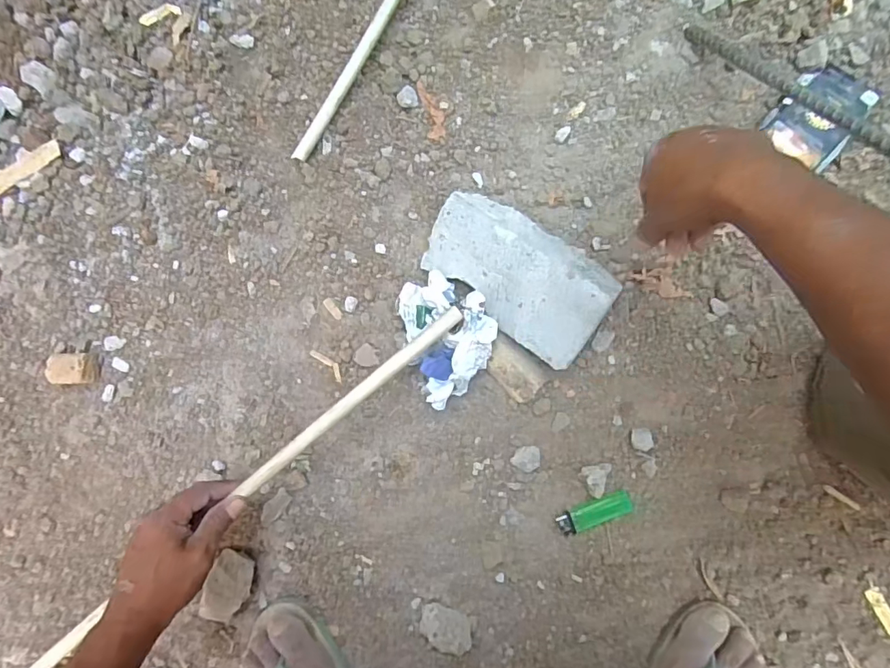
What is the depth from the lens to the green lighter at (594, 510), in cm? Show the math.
Edge pixels: (557, 526), (631, 497)
Physical span parallel to the image plane ≈ 8.4 cm
Apparent span = √((631 − 557)² + (526 − 497)²) = 79 px
Focal length ≈ 510 px
Depth = focal length × physical span / apparent span = 510 × 8.4 / 79 = 54.2 cm
